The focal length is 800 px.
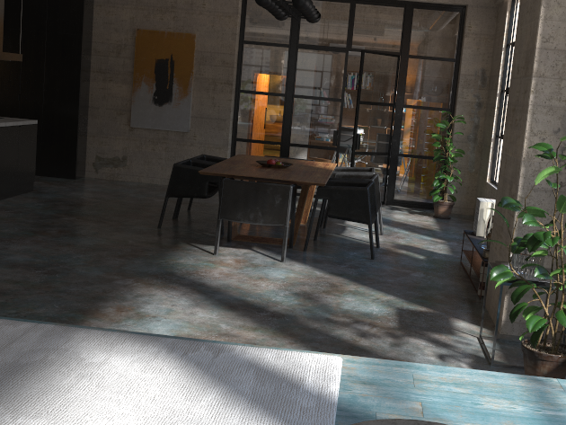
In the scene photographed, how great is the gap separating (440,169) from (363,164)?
3.88ft

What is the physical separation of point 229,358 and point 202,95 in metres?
9.09

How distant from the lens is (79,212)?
9.48 m

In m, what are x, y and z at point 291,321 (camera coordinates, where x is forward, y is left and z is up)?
(5.79, -0.06, -0.79)

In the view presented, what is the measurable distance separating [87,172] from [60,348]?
9.44 meters

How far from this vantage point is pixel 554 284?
4.94 m

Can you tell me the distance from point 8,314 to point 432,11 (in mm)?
8522

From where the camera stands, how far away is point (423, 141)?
1221cm

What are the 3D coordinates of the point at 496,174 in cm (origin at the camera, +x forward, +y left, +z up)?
(1070, -289, 51)

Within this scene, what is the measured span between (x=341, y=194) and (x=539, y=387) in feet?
15.7

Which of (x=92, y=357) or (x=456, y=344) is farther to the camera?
(x=456, y=344)

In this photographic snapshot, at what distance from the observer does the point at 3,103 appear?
12.2 metres

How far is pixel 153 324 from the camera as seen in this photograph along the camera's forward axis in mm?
5448

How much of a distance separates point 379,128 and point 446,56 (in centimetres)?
150

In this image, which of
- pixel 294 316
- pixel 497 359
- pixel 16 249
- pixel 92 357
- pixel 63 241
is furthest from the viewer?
pixel 63 241

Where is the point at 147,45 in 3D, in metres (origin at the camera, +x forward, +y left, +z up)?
(12.21, 2.06, 2.55)

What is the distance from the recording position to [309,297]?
6.48 metres

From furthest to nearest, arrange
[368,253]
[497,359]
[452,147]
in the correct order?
[452,147]
[368,253]
[497,359]

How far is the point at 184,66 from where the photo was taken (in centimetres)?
1219

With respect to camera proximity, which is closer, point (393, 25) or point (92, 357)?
point (92, 357)

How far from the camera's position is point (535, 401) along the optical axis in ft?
11.0

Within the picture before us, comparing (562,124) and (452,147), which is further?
(452,147)

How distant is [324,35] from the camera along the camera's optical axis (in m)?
12.2
